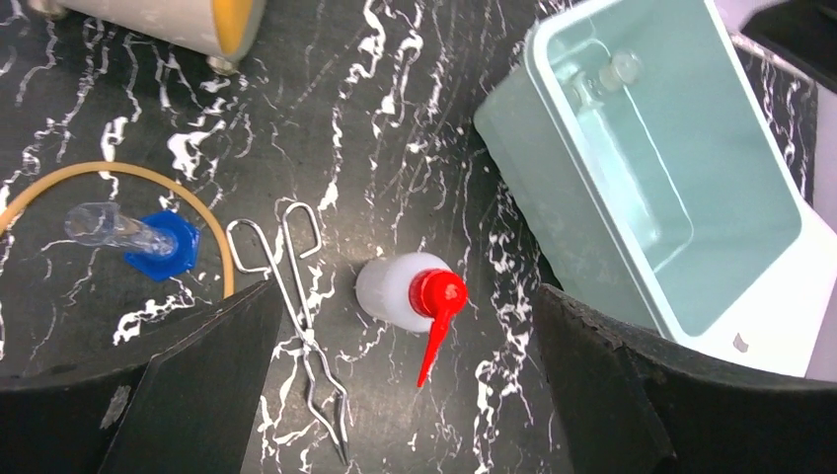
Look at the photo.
Prompt: If the end effector travels 10 centimeters straight along where it's pointed, does it stop short of the yellowish tubing at (91, 167)?
[a] Yes [b] No
Response: a

Prompt: What is the projected distance from the fingertips to the white squeeze bottle along the approach direction?
[a] 11 centimeters [b] 8 centimeters
Response: b

Prompt: is the gripper right of the yellowish tubing at (91, 167)
[a] No [b] Yes
Response: b

Prompt: gripper axis vs the white squeeze bottle: inside 4.8 centimeters?
[a] Yes [b] No
Response: b

